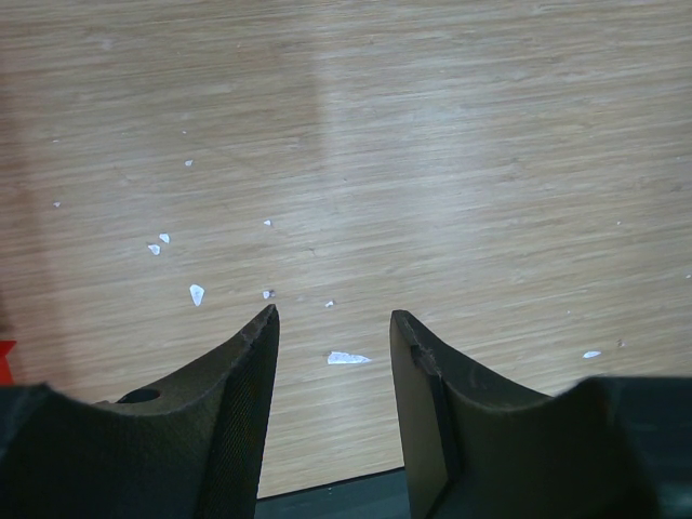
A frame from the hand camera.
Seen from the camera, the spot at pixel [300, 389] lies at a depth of 34.4 cm.
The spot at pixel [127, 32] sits 22.0 cm from the camera.
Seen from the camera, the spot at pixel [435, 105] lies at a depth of 26.4 cm.
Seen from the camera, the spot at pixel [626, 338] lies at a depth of 38.5 cm.
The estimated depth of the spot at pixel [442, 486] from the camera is 7.3 cm.
